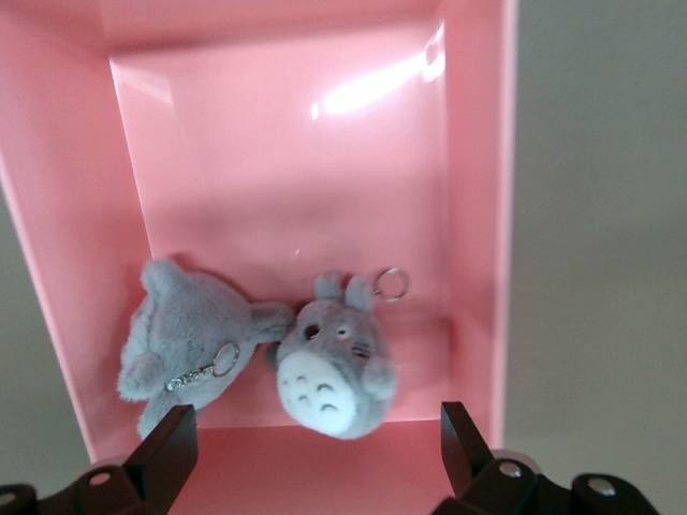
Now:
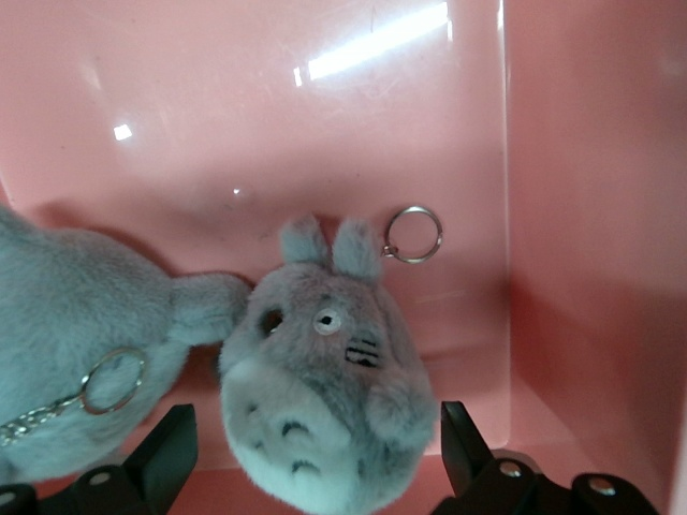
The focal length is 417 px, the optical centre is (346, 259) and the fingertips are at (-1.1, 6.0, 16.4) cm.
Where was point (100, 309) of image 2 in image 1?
[222, 320]
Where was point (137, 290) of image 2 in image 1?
[237, 310]
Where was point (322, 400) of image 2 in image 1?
[340, 372]
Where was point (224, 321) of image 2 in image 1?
[281, 329]
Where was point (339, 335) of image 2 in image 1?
[349, 340]
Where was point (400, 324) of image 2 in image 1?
[382, 336]
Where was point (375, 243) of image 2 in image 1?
[370, 290]
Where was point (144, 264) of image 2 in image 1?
[236, 295]
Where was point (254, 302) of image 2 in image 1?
[301, 320]
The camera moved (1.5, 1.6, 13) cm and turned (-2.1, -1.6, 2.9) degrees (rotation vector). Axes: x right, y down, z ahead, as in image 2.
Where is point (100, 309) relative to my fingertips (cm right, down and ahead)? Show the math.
Same point in image 1: (222, 320)
Lens distortion: small
With the camera's turn undone = (222, 320) rotated by (2.1, 1.6, -2.9) degrees = (238, 310)
Disparity in x = 238 - 100 = 138 px
Pixels from centre = 238 - 346 = -108 px
Depth = (focal length × move right - pixels from centre × move ahead) / disparity = (417 × 1.5 - (-108) × 13) / 138 = (625.5 - (-1404)) / 138 = 2029.5 / 138 = 14.7 cm
Right of the camera = (x - centre x) × depth / focal length = (100 - 346) × 14.7 / 417 = -8.7 cm
Down from the camera = (y - centre y) × depth / focal length = (309 - 259) × 14.7 / 417 = 1.8 cm
From the fingertips = (right, down, depth) - fingertips = (-8.7, 1.8, 14.7) - (-1.1, 6.0, 16.4) = (-7.6, -4.2, -1.7) cm
Would closing now pinch that exact spot? no
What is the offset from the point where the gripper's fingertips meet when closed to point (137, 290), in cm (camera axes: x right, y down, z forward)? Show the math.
Same point in image 1: (237, 310)
Lens distortion: small
With the camera's turn undone = (237, 310) rotated by (2.1, 1.6, -2.9) degrees = (252, 299)
Disparity in x = 252 - 137 = 115 px
Pixels from centre = 252 - 346 = -94 px
Depth = (focal length × move right - pixels from centre × move ahead) / disparity = (417 × 1.5 - (-94) × 13) / 115 = (625.5 - (-1222)) / 115 = 1847.5 / 115 = 16.1 cm
Right of the camera = (x - centre x) × depth / focal length = (137 - 346) × 16.1 / 417 = -8.1 cm
Down from the camera = (y - centre y) × depth / focal length = (290 - 259) × 16.1 / 417 = 1.2 cm
From the fingertips = (right, down, depth) - fingertips = (-8.1, 1.2, 16.1) - (-1.1, 6.0, 16.4) = (-7.0, -4.8, -0.3) cm
Would closing now pinch that exact spot? no
